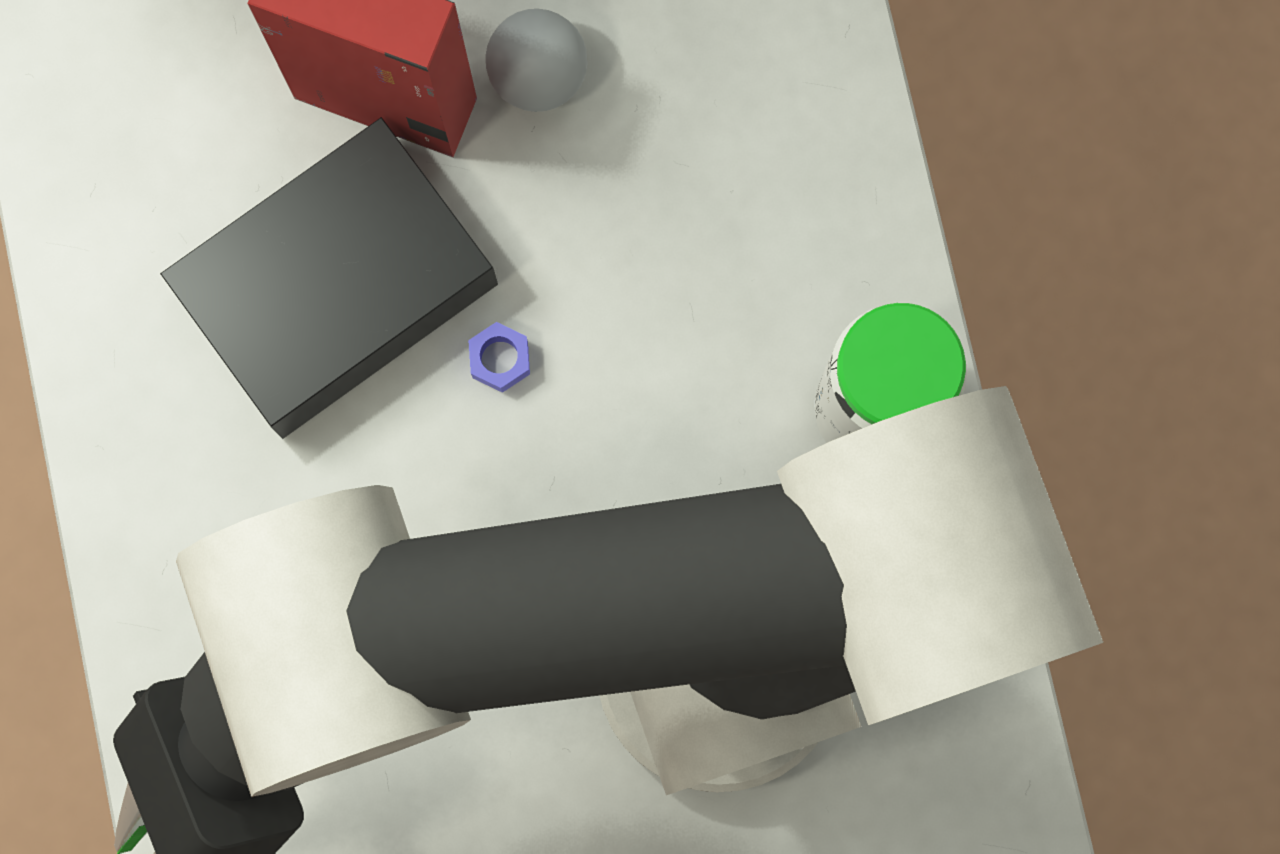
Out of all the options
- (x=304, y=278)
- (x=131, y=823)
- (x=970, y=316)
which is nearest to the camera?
(x=131, y=823)

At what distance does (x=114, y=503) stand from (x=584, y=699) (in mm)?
282

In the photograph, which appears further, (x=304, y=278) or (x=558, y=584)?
(x=304, y=278)

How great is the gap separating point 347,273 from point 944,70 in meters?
0.990

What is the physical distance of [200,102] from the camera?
4.638ft

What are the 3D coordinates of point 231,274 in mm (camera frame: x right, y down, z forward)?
(-221, -83, 1351)

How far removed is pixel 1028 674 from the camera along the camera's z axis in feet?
4.482

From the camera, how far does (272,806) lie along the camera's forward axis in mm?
1171

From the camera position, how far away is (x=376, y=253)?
1.353m

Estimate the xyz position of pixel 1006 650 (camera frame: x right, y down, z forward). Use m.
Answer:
(0.140, 0.086, 0.956)

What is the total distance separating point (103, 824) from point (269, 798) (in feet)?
3.271

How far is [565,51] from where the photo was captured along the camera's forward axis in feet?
4.479

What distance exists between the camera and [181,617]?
1371 mm

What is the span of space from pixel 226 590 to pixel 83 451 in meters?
0.354

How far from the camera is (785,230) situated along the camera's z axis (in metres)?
1.403

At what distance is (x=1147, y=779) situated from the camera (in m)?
2.121

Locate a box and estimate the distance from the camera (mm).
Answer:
[376,63], 1264 mm

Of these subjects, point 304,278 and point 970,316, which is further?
point 970,316
